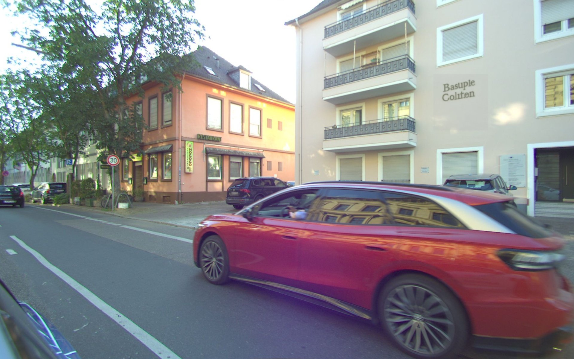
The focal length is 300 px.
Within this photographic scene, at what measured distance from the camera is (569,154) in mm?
11904

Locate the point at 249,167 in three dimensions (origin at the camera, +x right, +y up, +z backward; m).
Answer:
(-2.65, 0.90, -23.93)

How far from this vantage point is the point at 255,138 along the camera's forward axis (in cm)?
2437

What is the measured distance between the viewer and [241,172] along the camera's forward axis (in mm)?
23328

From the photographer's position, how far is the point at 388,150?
14803 millimetres

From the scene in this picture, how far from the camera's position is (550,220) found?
7.19ft

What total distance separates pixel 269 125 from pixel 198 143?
7558mm

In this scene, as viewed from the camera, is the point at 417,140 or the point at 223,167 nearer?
the point at 417,140

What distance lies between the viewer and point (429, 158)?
1355 centimetres

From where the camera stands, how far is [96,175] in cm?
2973

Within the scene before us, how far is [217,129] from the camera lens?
2167cm

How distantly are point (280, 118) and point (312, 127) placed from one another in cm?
948

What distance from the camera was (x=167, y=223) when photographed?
37.7 feet

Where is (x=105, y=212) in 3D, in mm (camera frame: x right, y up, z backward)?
(-9486, -1764, -16028)

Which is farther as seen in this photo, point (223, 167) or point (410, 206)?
point (223, 167)

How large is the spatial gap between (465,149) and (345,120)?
6255mm

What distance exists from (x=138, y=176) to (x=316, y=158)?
14.7 meters

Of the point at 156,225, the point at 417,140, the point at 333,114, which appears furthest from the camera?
the point at 333,114

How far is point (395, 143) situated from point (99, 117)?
16.9 m

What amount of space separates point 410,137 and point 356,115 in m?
3.96

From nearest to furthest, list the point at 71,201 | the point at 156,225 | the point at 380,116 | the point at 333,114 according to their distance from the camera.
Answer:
the point at 156,225, the point at 380,116, the point at 333,114, the point at 71,201

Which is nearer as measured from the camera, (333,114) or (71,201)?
(333,114)

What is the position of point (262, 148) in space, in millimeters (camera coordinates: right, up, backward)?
(-1676, 2424, -24934)
